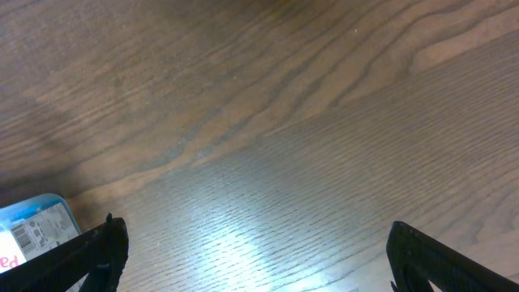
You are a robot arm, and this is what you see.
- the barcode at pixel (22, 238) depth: 208 millimeters
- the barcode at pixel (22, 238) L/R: left
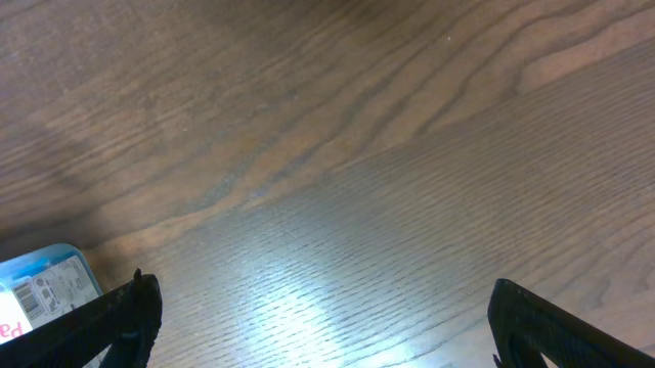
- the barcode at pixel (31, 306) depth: 208 millimeters
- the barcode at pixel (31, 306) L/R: left
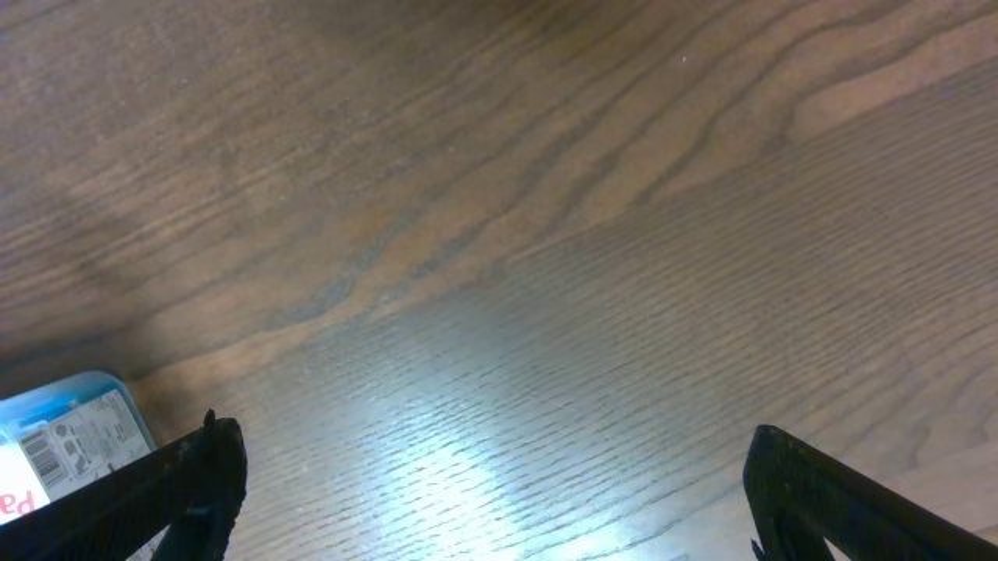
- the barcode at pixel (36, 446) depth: 206 millimeters
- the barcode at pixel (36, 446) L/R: left
